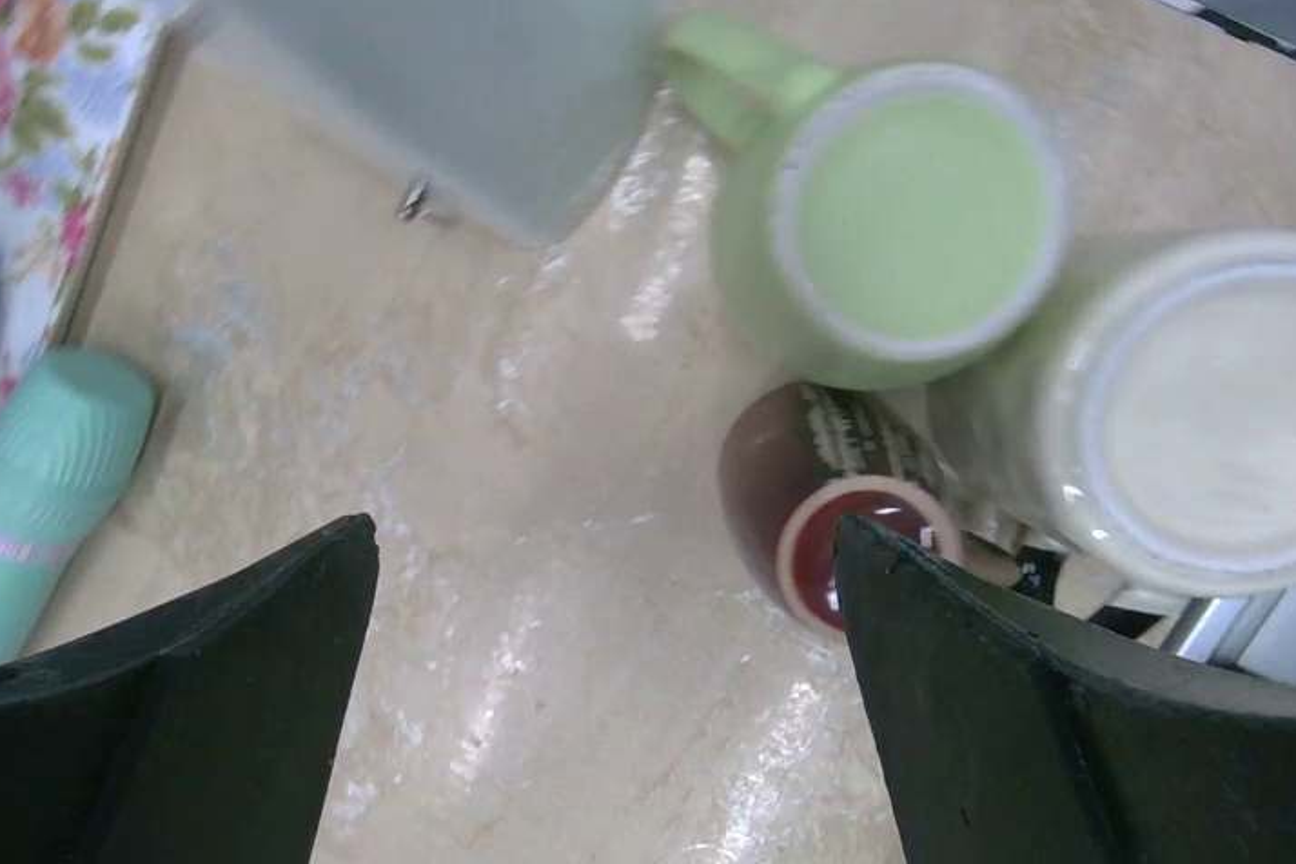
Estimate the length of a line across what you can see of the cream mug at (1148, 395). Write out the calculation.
True size: about 7.2 cm
Edges: (1148, 255), (1148, 585)
Size in pixels = 585 - 255 = 330 px
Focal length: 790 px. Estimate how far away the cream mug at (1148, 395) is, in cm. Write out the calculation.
Distance = focal length * true size / size in pixels = 790 * 7.2 / 330 = 17.2 cm
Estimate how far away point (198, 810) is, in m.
0.085
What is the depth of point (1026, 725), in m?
0.081
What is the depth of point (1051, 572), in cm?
24.5
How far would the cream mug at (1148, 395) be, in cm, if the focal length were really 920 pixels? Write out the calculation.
Distance = focal length * true size / size in pixels = 920 * 7.2 / 330 = 20.1 cm
